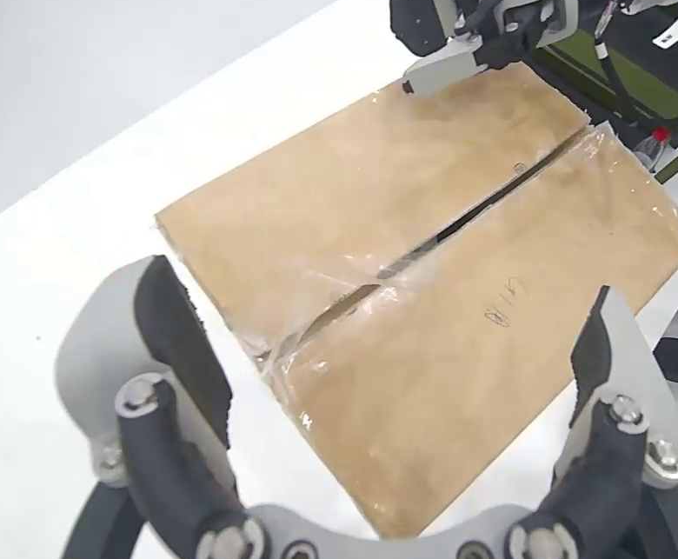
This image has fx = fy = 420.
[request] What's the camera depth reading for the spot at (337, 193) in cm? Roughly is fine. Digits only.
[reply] 28
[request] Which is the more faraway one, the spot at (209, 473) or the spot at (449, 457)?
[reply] spot at (449, 457)
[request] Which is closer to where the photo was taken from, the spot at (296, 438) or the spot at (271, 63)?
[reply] spot at (296, 438)
